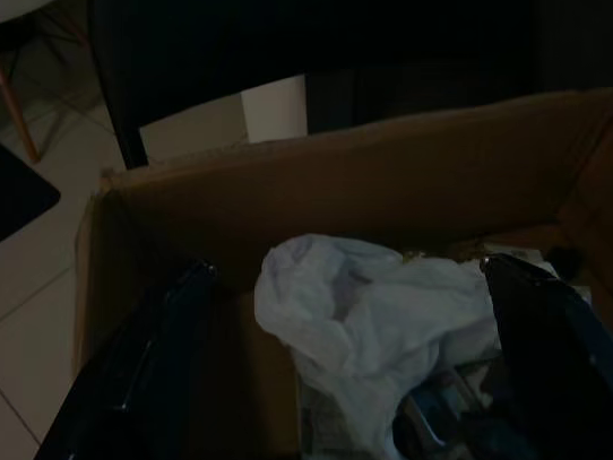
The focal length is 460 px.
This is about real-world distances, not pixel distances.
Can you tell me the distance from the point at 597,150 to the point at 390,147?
0.222 metres

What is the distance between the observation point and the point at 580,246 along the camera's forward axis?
499 mm

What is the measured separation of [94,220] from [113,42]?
161 mm

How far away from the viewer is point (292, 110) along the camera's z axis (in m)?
0.743

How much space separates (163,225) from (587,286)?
43.2 centimetres

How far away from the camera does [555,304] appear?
8.1cm

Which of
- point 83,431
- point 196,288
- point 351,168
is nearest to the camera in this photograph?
point 83,431

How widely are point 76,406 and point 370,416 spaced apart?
30.4 cm

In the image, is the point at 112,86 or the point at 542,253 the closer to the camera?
the point at 112,86

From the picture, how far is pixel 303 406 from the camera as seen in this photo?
1.326ft

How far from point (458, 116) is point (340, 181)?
0.370ft

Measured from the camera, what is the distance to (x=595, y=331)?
0.073m

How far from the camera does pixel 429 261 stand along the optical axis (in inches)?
15.14

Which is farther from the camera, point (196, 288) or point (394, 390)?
point (394, 390)

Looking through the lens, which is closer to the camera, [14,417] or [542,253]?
[542,253]

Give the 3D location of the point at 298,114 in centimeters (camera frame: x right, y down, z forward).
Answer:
(-1.3, -18.8, 74.7)

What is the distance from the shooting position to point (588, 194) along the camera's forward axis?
0.469 m

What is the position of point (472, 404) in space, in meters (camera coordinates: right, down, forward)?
(0.121, 0.127, 0.341)

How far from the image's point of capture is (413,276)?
1.206 feet

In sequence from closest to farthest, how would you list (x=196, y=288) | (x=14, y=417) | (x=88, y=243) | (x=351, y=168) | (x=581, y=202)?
(x=196, y=288) < (x=88, y=243) < (x=351, y=168) < (x=581, y=202) < (x=14, y=417)

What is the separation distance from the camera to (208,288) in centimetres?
10.9

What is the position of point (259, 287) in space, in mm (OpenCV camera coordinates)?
(-35, 43, 357)

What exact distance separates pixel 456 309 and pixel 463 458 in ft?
0.363
